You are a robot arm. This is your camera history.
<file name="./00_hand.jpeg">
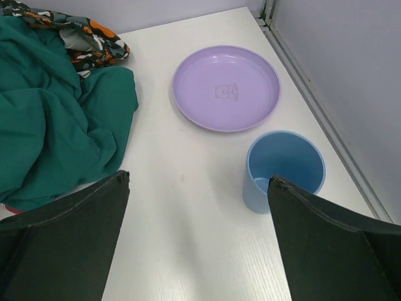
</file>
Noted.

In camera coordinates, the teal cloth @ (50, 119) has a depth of 324 millimetres.
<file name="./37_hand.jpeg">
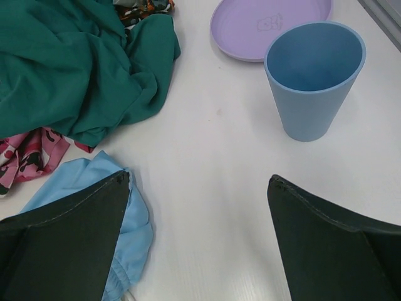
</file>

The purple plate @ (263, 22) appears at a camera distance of 426 millimetres.
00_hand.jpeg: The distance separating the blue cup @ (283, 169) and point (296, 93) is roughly 198 millimetres.
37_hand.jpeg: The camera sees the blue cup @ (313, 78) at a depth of 300 millimetres.
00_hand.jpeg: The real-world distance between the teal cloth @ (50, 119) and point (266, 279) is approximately 364 millimetres.
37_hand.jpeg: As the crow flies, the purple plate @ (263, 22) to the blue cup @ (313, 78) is 187 millimetres.
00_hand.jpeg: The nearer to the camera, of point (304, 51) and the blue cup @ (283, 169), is the blue cup @ (283, 169).
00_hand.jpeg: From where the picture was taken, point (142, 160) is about 413 millimetres away.
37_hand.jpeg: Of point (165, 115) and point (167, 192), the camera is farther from point (165, 115).
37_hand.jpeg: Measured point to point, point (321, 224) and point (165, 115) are 356 millimetres apart.
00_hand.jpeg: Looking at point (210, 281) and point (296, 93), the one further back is point (296, 93).
